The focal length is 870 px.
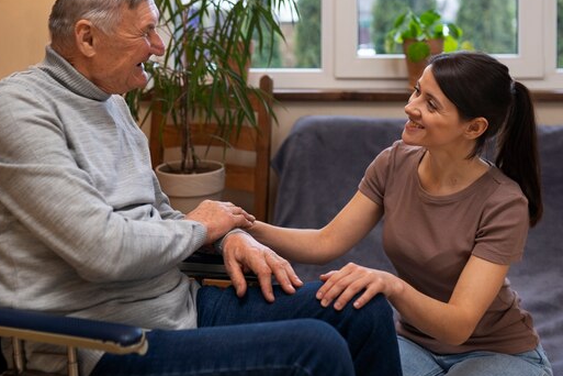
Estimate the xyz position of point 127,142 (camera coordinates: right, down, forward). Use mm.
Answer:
(-307, -91, 1739)

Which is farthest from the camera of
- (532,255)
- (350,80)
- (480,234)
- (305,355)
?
(350,80)

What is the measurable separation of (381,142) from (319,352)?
148 cm

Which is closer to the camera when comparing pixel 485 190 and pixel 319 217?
pixel 485 190

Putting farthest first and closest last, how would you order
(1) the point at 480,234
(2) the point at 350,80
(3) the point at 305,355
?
1. (2) the point at 350,80
2. (1) the point at 480,234
3. (3) the point at 305,355

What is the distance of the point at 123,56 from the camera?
1.67 metres

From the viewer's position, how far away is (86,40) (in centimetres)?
164

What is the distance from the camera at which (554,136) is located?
2728mm

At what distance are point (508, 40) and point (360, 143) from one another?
0.80 metres

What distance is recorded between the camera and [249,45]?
2.99 meters

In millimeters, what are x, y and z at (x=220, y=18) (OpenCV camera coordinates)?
(-216, -596, 3070)

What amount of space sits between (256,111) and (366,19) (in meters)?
0.59

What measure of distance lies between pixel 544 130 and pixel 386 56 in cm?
72

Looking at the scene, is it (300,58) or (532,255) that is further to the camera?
(300,58)

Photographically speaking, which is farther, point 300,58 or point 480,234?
point 300,58

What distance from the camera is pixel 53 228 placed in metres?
1.42

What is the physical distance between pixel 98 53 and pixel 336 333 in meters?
0.69

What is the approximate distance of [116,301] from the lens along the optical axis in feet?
5.15

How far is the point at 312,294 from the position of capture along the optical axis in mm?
1679

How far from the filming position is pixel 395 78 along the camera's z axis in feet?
10.6

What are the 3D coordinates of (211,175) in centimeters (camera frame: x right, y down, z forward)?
(-23, -4, 281)

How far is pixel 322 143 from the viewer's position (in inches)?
111

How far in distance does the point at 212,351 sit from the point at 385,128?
1505 mm
